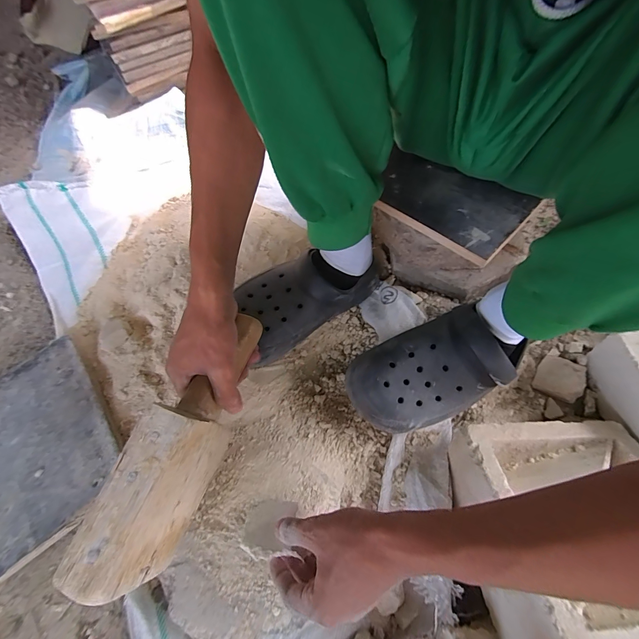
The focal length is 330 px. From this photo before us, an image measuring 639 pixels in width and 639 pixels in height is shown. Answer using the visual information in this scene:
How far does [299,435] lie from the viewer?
1.372 ft

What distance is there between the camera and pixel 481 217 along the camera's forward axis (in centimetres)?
43.0

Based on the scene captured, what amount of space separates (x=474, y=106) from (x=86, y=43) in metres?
1.076

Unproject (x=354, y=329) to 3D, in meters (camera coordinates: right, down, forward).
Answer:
(0.054, 0.016, 0.520)

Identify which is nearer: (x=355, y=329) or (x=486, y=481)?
(x=486, y=481)

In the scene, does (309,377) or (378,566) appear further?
(309,377)

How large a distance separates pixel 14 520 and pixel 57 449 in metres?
0.086

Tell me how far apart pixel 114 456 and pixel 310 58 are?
1.528 ft

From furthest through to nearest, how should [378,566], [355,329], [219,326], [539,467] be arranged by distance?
[355,329], [539,467], [219,326], [378,566]

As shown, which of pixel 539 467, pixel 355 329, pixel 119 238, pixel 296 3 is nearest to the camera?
pixel 296 3

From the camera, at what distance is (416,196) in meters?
0.455

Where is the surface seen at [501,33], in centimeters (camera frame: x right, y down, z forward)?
(14.8, -23.3, 27.2)

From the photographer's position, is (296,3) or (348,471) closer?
(296,3)

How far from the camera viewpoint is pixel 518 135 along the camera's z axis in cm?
30.3

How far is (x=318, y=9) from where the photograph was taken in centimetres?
18.1

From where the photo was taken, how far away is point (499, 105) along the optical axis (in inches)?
11.70

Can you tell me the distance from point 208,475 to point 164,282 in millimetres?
294

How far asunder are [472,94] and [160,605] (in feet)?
2.020

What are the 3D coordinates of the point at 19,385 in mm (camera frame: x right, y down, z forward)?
(-422, 94, 469)

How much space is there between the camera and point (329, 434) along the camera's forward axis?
0.430 meters

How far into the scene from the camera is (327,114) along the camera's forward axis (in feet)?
0.770

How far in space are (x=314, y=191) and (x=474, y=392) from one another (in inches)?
11.60

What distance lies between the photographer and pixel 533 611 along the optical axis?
0.267 meters
